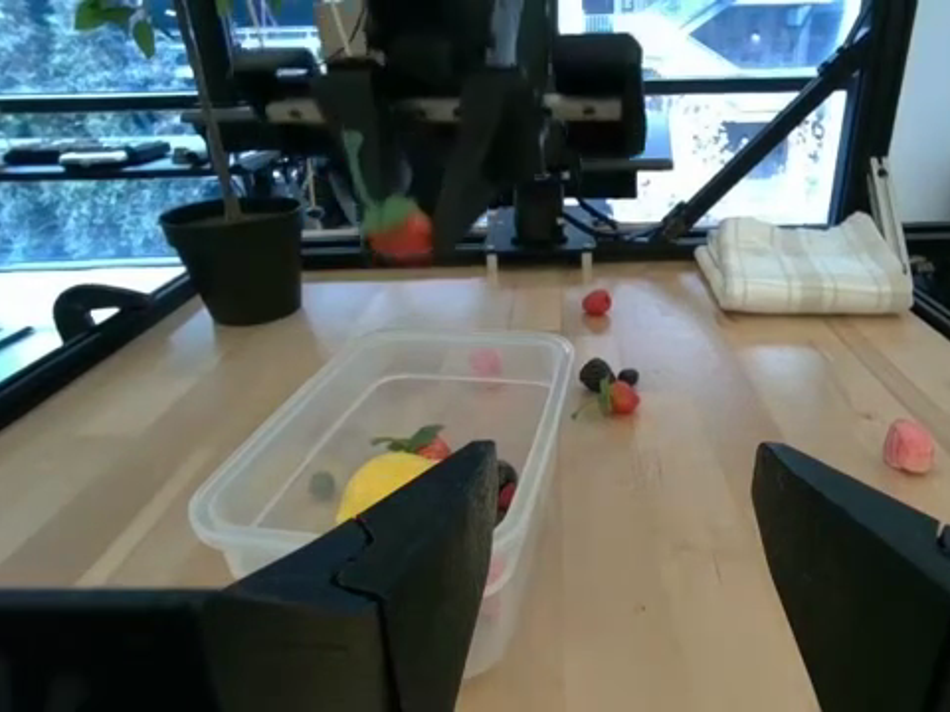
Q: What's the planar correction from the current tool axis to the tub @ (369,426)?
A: You'd move 4.9 inches to the left and 4.0 inches down.
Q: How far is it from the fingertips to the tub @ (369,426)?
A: Distance from the fingertips to the tub @ (369,426): 11.1 inches.
